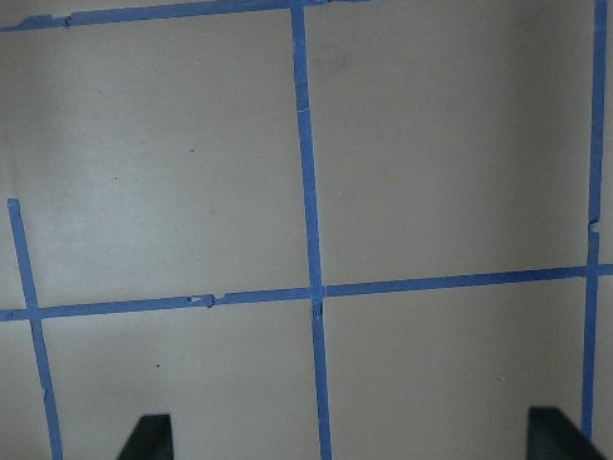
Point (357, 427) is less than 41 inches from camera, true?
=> Yes.
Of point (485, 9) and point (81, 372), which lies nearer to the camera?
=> Point (485, 9).
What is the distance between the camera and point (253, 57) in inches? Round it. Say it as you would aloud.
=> Eighteen inches.
